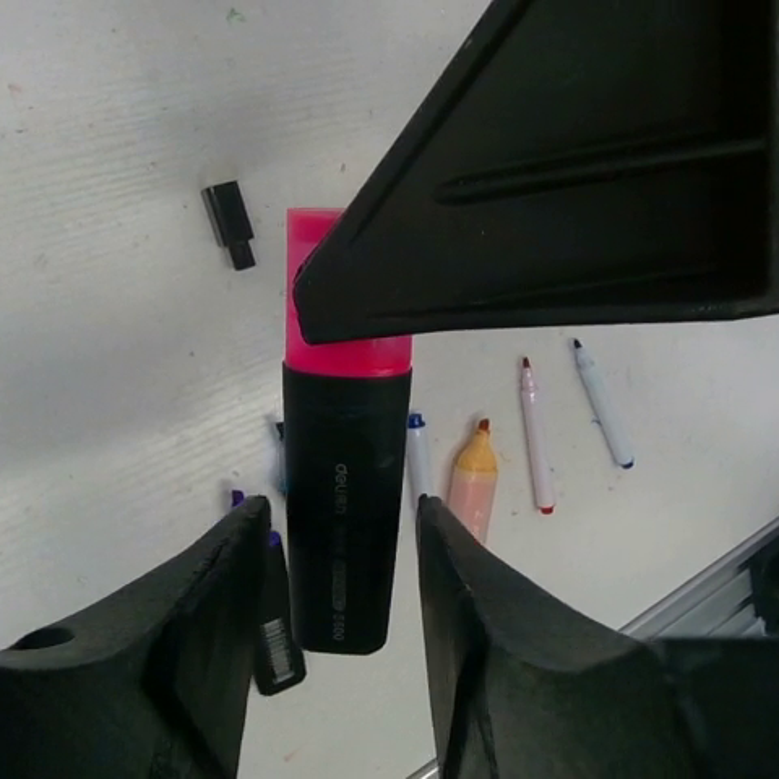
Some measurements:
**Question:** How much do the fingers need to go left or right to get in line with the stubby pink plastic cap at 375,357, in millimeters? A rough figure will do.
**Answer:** I'd say 7 millimeters right.

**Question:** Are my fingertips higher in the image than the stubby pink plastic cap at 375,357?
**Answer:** No.

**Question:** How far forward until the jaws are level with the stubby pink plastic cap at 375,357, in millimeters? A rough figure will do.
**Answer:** It's 9 millimeters.

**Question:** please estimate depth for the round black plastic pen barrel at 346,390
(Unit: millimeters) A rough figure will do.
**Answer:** Around 127 millimeters.

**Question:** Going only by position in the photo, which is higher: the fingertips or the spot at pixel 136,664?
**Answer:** The fingertips are higher in the photo.

